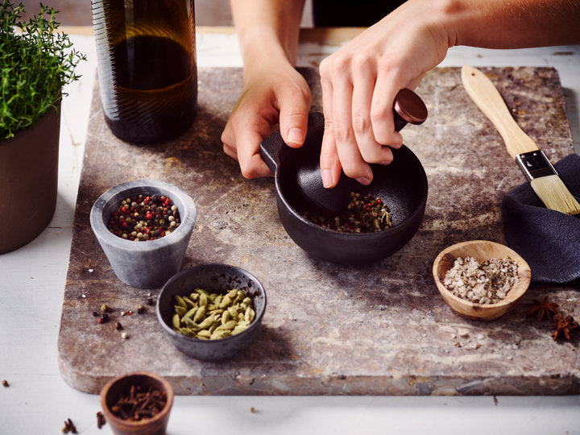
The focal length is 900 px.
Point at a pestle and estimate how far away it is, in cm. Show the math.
Location: (348, 184)
Edges: (308, 202), (420, 99)
Size in the image = sqrt((420 - 308)^2 + (202 - 99)^2) = 152 px
Physical size: about 12.3 cm
Distance = focal length * physical size / size in the image = 900 * 12.3 / 152 = 72.8 cm
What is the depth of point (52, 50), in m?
0.693
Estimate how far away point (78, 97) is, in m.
0.886
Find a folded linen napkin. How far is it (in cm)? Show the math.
Location: (544, 228)
Edges: (548, 281), (554, 165)
Size in the image = sqrt((554 - 548)^2 + (281 - 165)^2) = 116 px
Physical size: about 9.4 cm
Distance = focal length * physical size / size in the image = 900 * 9.4 / 116 = 72.9 cm
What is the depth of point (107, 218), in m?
0.687
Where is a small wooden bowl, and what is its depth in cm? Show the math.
Location: (481, 256)
Edges: (433, 263), (524, 292)
Size in the image = sqrt((524 - 433)^2 + (292 - 263)^2) = 96 px
Physical size: about 7.3 cm
Distance = focal length * physical size / size in the image = 900 * 7.3 / 96 = 68.4 cm
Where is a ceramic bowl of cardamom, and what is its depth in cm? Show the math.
Location: (212, 310)
Edges: (157, 318), (266, 302)
Size in the image = sqrt((266 - 157)^2 + (318 - 302)^2) = 110 px
Physical size: about 8.0 cm
Distance = focal length * physical size / size in the image = 900 * 8.0 / 110 = 65.5 cm
